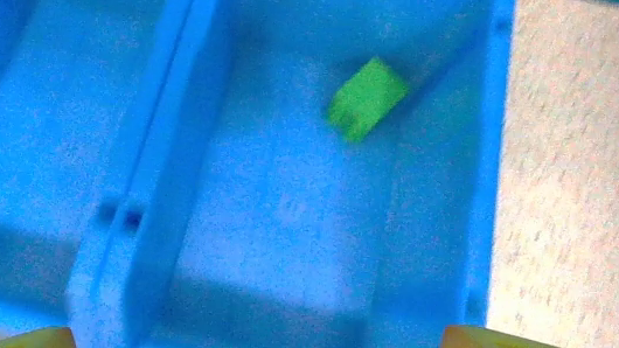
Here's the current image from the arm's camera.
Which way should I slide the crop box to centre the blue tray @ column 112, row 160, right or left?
left

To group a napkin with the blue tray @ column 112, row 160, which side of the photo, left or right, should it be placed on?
left

